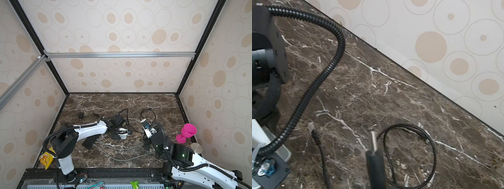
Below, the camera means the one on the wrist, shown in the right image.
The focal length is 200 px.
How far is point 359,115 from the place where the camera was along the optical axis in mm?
493

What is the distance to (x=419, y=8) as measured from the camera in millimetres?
605

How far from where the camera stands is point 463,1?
547 millimetres

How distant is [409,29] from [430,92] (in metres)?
0.207

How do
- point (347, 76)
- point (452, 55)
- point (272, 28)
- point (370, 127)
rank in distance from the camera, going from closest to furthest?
point (272, 28) < point (370, 127) < point (347, 76) < point (452, 55)

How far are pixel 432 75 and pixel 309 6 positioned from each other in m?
0.498

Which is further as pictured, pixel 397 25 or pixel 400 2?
pixel 397 25

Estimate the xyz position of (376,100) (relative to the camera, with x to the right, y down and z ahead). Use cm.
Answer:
(-0.4, 1.3, 54.7)

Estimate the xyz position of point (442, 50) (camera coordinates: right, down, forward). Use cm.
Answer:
(21.2, -13.7, 64.6)

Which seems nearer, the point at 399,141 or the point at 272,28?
the point at 272,28

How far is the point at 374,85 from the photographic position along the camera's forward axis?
57.9 centimetres

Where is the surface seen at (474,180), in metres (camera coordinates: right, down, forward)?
(0.242, 0.202, 0.506)

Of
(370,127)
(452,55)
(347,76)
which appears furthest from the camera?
(452,55)

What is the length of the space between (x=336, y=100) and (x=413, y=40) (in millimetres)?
339

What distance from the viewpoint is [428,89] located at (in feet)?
2.201

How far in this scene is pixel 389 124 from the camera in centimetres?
51.4

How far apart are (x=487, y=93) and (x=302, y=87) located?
57.1 cm

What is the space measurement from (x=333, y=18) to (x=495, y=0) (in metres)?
0.537

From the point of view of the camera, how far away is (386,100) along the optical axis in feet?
1.843

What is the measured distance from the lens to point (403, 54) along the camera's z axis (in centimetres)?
71.0

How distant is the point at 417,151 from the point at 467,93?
12.50 inches

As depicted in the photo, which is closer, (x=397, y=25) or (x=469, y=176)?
(x=469, y=176)

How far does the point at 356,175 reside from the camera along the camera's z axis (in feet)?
1.315
